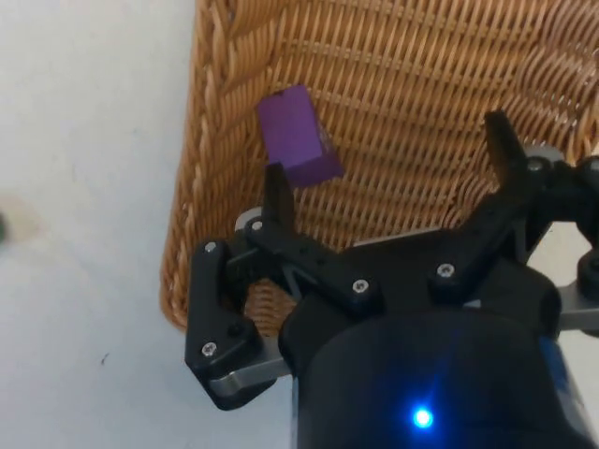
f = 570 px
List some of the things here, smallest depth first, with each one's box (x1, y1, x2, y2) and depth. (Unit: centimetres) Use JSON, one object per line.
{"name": "purple box", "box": [257, 85, 344, 187], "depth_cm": 30.5}
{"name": "brown wicker basket", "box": [161, 0, 599, 328], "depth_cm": 31.7}

